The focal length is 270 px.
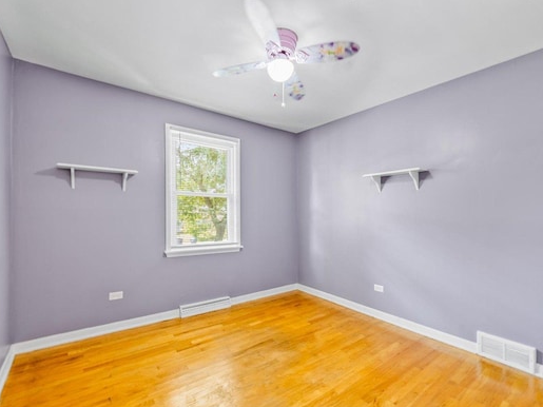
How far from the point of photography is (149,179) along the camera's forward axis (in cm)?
323

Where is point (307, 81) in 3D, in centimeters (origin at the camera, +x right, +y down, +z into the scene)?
(38, -129, 286)

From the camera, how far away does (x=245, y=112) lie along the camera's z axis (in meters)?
3.75

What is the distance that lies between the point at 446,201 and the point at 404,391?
1.84 meters

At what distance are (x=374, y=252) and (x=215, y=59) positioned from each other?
2.87 meters

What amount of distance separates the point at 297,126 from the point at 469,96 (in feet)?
7.49

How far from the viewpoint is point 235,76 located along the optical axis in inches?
109

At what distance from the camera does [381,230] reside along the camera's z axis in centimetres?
342

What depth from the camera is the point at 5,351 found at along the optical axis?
2264 mm

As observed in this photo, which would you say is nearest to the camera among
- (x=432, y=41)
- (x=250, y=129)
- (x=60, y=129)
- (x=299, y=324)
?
(x=432, y=41)

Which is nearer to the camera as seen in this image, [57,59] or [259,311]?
[57,59]

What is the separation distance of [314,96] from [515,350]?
124 inches

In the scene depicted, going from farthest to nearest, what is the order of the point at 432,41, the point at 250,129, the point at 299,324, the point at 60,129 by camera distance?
the point at 250,129
the point at 299,324
the point at 60,129
the point at 432,41

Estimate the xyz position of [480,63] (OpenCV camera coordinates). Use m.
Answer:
(1.94, -1.30, 2.50)

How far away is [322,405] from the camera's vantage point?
1868 mm

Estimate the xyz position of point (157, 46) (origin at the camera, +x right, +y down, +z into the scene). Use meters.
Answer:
(-0.97, -1.33, 2.30)

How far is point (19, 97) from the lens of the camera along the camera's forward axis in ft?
8.31

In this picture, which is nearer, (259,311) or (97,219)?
(97,219)

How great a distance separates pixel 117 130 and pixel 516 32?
12.4ft

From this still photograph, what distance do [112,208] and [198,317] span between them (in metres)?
1.67

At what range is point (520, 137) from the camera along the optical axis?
235 centimetres

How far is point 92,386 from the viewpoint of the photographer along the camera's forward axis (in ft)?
6.78

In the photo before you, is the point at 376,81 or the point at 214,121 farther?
the point at 214,121
